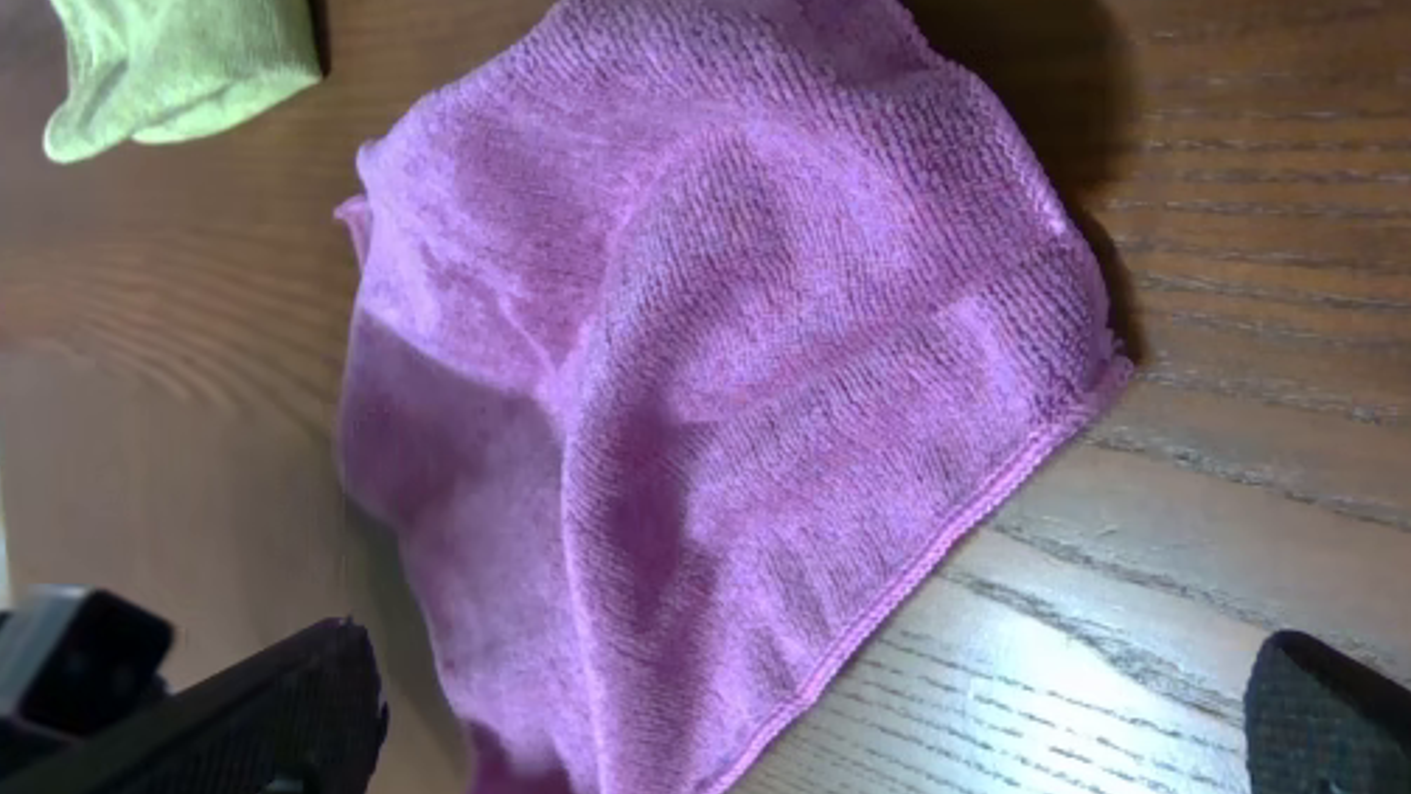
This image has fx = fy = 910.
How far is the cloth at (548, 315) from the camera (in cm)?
20.8
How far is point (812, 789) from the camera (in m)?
0.233
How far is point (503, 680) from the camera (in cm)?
30.5
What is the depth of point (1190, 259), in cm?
16.2
